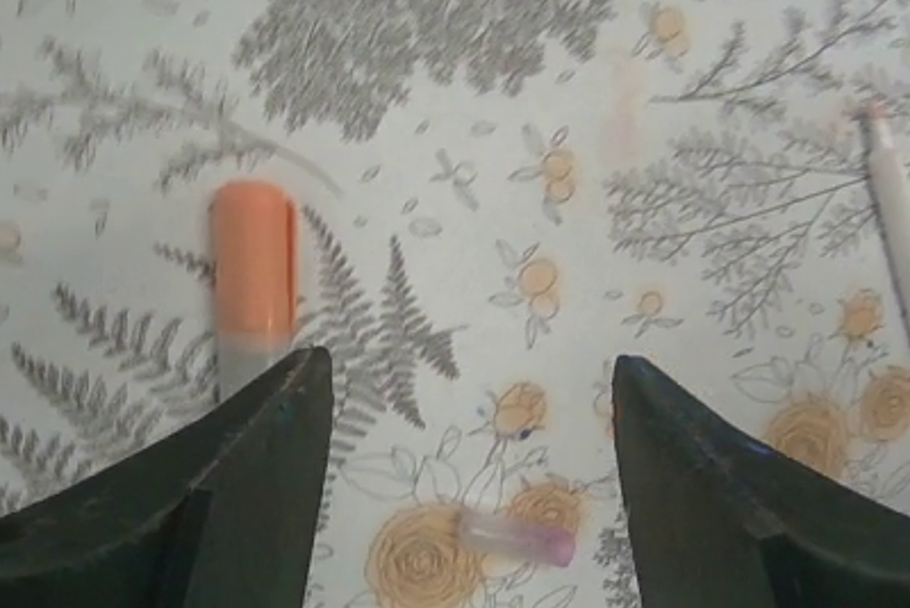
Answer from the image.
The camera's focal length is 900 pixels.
Tell me the actual length of the orange cap.
(A) 2.0 cm
(B) 1.0 cm
(C) 4.1 cm
(D) 0.5 cm
Answer: C
How wide is the orange cap, for grasping purposes, in centimeters?
Answer: 2.2 cm.
Depth reading at the white pen at (897, 206)?
(A) 32.4 cm
(B) 65.1 cm
Answer: A
